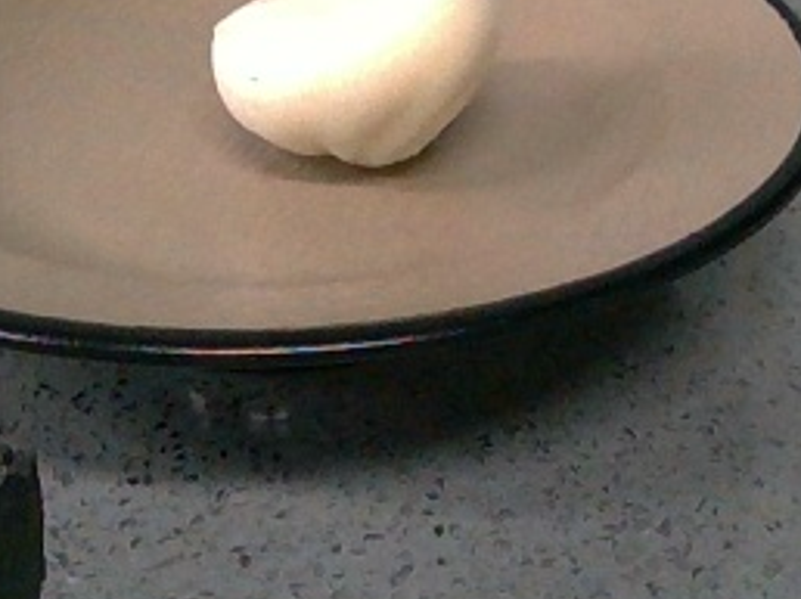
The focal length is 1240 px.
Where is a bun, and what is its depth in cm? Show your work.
Location: (358, 51)
Edge pixels: (237, 116), (494, 14)
Size in the image = √((494 - 237)² + (116 - 14)²) = 277 px
True size ≈ 5.4 cm
Distance from the camera = focal length · true size / size in the image = 1240 · 5.4 / 277 = 24.2 cm
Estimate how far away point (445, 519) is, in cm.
20.2
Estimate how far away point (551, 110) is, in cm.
28.4
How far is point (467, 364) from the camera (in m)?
0.238
